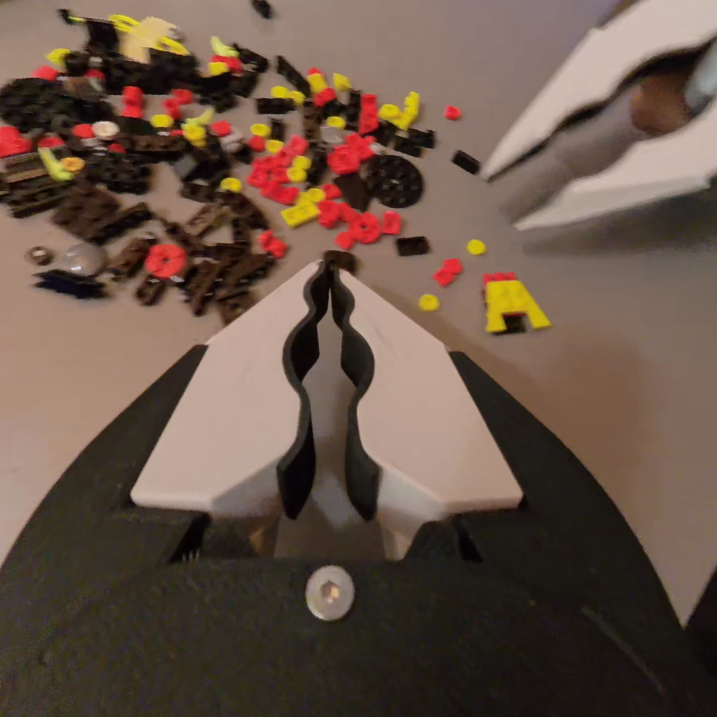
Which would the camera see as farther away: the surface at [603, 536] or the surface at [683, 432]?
The surface at [683, 432], I'd say.
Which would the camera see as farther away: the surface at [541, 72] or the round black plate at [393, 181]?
The surface at [541, 72], I'd say.
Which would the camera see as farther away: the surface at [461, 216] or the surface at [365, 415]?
The surface at [461, 216], I'd say.
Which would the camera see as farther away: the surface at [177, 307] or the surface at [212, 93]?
The surface at [212, 93], I'd say.
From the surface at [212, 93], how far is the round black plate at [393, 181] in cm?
approx 10.5 centimeters
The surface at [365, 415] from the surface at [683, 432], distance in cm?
Around 20.1 centimeters.
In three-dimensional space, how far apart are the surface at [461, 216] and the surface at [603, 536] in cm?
Approximately 18.2 centimeters.
